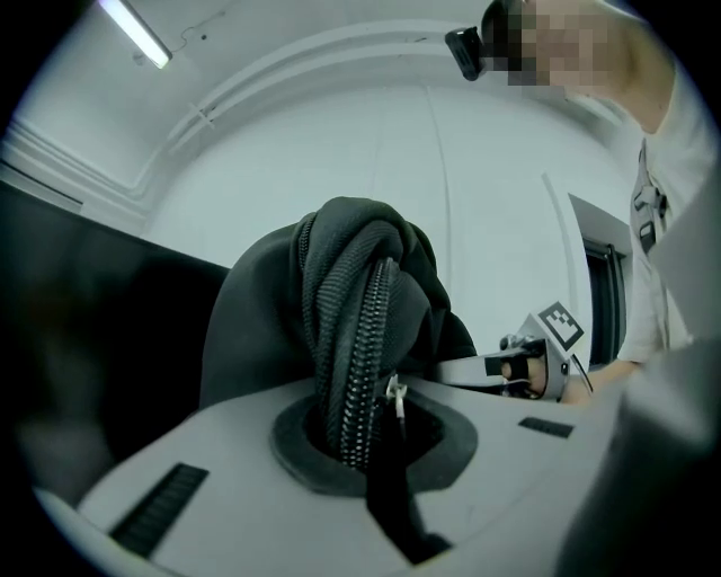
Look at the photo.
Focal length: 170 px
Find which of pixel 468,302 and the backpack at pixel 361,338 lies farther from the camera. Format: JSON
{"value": "pixel 468,302"}
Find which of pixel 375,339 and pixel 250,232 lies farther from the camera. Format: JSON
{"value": "pixel 250,232"}
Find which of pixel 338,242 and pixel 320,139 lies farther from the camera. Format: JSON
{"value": "pixel 320,139"}
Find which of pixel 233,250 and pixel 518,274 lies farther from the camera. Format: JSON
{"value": "pixel 233,250"}
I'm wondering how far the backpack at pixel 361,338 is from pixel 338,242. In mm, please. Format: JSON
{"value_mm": 47}
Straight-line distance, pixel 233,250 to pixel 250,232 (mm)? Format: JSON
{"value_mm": 124}
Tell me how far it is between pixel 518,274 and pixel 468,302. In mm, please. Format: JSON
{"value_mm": 212}
